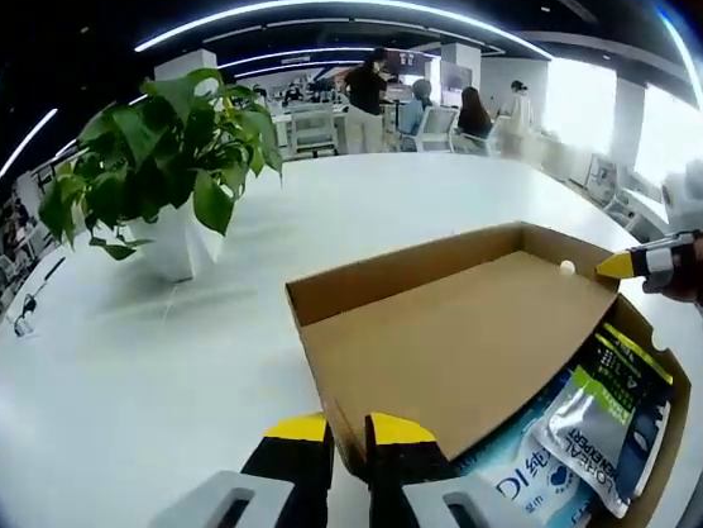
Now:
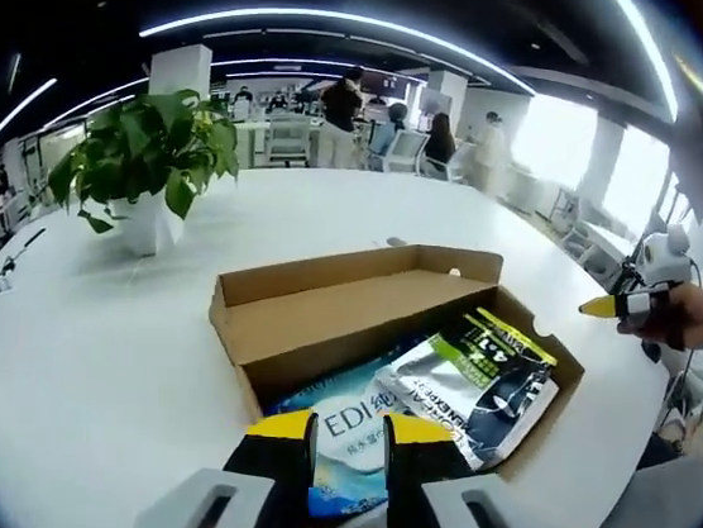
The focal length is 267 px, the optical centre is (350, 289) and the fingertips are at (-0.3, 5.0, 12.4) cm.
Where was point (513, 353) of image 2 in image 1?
[640, 375]
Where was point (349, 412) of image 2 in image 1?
[506, 483]
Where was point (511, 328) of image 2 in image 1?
[634, 344]
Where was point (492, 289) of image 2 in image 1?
[615, 299]
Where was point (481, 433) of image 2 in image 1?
[625, 477]
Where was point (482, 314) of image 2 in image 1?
[609, 331]
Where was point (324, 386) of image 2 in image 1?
[475, 460]
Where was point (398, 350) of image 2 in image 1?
[547, 394]
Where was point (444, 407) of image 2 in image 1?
[597, 456]
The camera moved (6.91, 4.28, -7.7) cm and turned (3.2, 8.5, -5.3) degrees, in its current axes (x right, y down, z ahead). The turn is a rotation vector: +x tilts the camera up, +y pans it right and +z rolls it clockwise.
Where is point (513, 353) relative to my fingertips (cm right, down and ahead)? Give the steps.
In image 1: (640, 375)
Lens distortion: too large to triangulate
Depth ≈ 22.5 cm
Right of the camera ≈ 16.3 cm
Down from the camera ≈ 6.4 cm
From the fingertips = (right, down, depth) − fingertips = (16.3, 6.4, 22.5) − (-0.3, 5.0, 12.4) = (16.6, 1.4, 10.1) cm
If I closed now, would that point be between the fingertips? no
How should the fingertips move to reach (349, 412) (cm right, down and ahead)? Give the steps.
In image 1: (506, 483)
Lens distortion: too large to triangulate
Depth ≈ 19.4 cm
Right of the camera ≈ -0.1 cm
Down from the camera ≈ 9.6 cm
From the fingertips = (right, down, depth) − fingertips = (-0.1, 9.6, 19.4) − (-0.3, 5.0, 12.4) = (0.2, 4.6, 7.0) cm
If I closed now, would that point be between the fingertips? no
